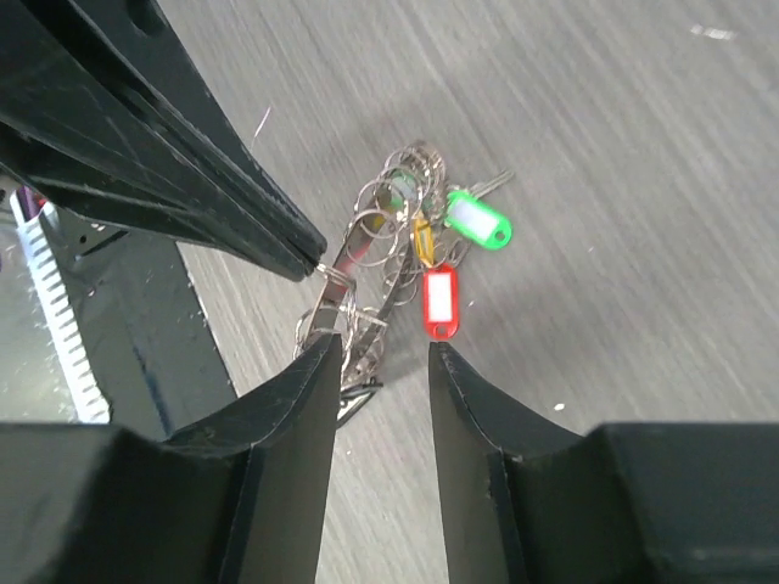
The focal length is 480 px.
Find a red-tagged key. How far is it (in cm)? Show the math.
Location: (440, 280)
Opposite edges: (422, 302), (458, 302)
Span in pixels = 458 - 422 = 36 px
True span: about 2.2 cm
Distance from the camera = focal length * true span / span in pixels = 480 * 2.2 / 36 = 29.3 cm
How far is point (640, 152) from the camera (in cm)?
28.2
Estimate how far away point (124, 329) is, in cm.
35.2
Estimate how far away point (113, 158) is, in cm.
10.6
